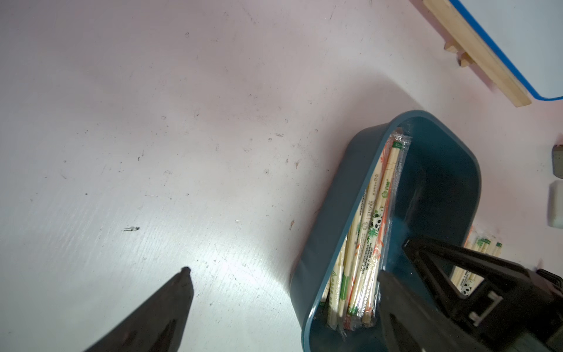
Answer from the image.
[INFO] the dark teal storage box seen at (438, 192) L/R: Right
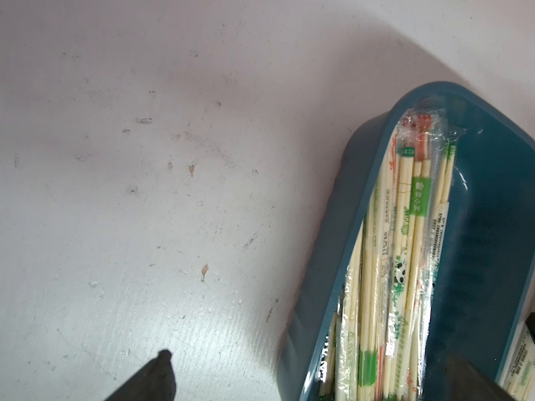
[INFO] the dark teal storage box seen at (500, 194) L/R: Right
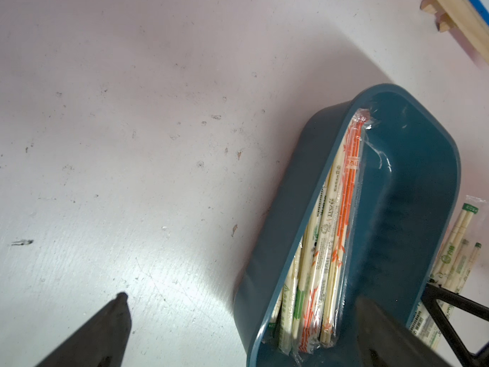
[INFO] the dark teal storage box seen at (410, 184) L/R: Right
